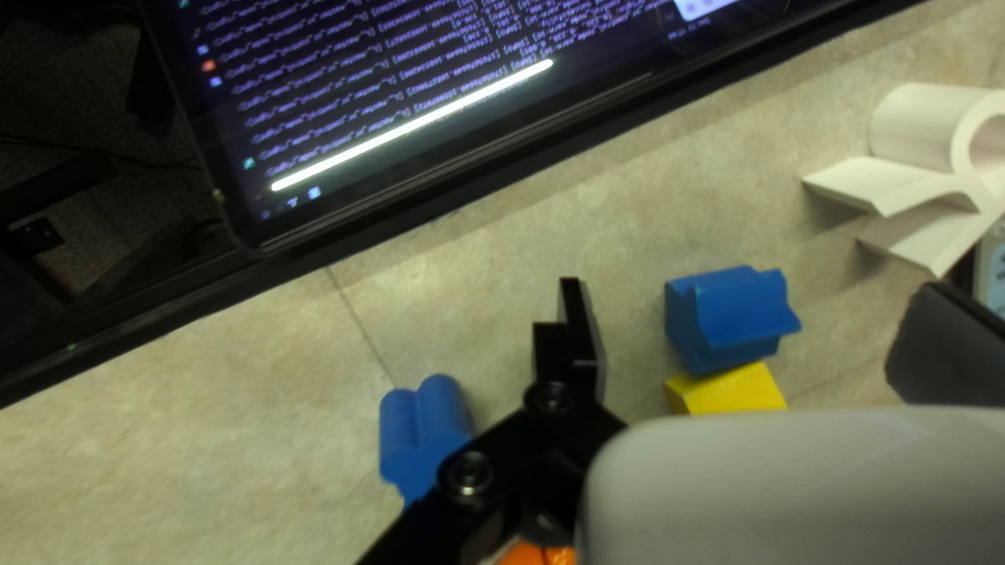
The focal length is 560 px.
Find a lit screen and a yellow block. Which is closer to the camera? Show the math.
Lit screen: at (419, 104), depth ≈ 19.6 cm
Yellow block: at (725, 392), depth ≈ 25.0 cm
Comparison: 19.6 < 25.0
Closer to the camera: lit screen
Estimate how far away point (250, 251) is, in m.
0.194
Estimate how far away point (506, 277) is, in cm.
23.9
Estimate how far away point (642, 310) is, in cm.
25.9
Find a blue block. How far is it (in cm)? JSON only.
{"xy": [728, 313], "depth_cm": 22.8}
